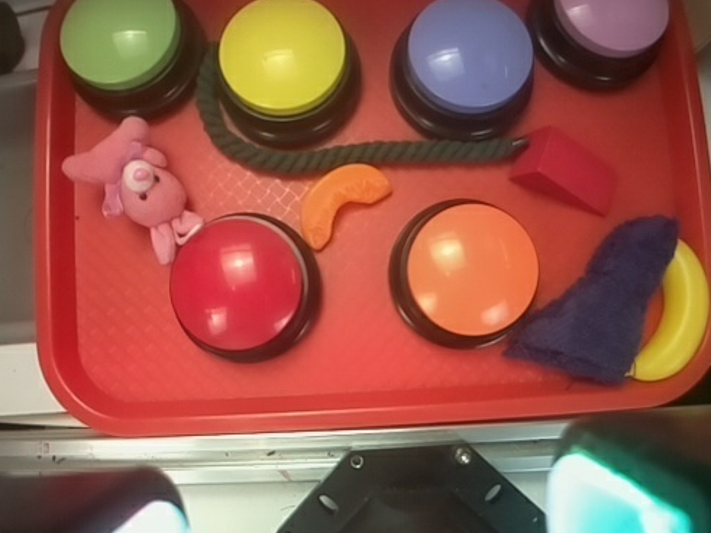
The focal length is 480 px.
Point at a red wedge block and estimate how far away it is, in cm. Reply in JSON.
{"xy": [561, 168], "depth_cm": 27.2}
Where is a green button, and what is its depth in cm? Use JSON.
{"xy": [120, 36], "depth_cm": 25.3}
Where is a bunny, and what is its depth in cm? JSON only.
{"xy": [135, 184], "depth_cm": 25.3}
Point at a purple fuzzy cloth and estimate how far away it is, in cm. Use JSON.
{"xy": [604, 301], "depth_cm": 26.1}
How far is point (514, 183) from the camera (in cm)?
28.8
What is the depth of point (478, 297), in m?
0.257
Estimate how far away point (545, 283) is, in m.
0.287
